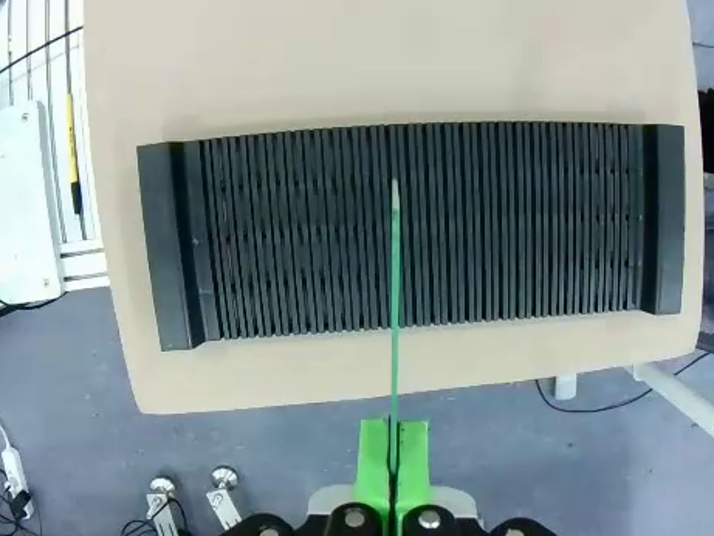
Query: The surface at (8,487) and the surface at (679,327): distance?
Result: 1.954m
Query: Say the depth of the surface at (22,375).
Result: 1.464m
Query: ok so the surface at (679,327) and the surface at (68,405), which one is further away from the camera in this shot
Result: The surface at (68,405)
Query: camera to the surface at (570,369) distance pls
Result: 0.521m
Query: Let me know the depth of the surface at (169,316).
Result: 0.456m
